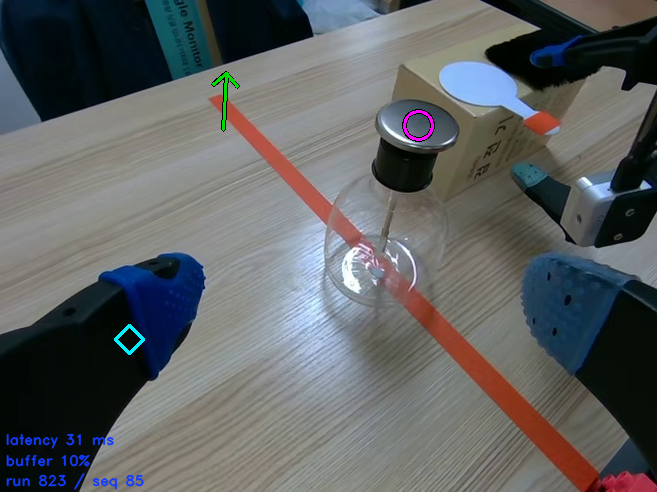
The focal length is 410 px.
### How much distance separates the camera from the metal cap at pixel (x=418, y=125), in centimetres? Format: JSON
{"result_cm": 23.2}

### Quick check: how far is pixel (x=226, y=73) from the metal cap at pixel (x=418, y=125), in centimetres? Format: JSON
{"result_cm": 39.2}

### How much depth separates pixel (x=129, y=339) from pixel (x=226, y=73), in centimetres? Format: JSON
{"result_cm": 44.7}

